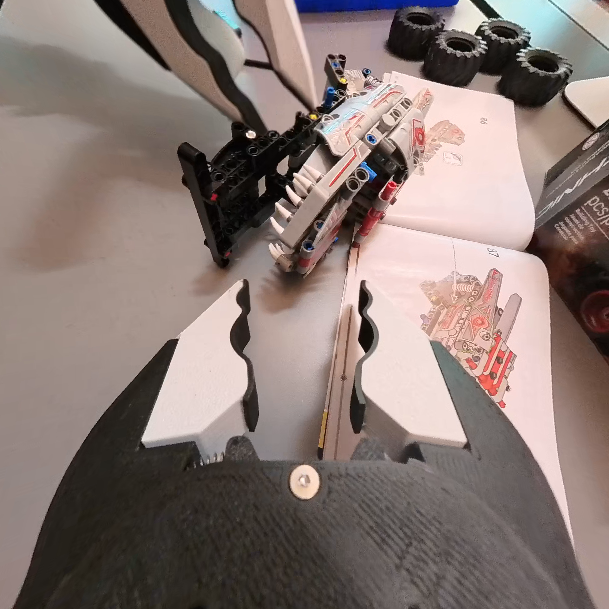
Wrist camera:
1. Estimate the true distance between the black set box seen at (580,184) and the grey table seen at (99,230).
About 32.7 cm apart.
2. How far from the camera would you say the spot at (450,28) is?
The camera is 31.5 cm from the spot at (450,28).
3. how far away is the lego model seen at (332,178) from the camera in this shot
Estimated at 11.7 cm.
4. camera to the open instruction booklet seen at (461,197) distance pls
Roughly 20.5 cm from the viewpoint.
5. please estimate depth for the grey table seen at (99,230)
18.6 cm.
6. How far is the lego model seen at (332,178) away from the blue bin seen at (362,5)?
About 37.8 cm apart.
7. How much farther than the spot at (12,350) is the blue bin seen at (362,5) from the camera?
I'd say 16.6 cm.
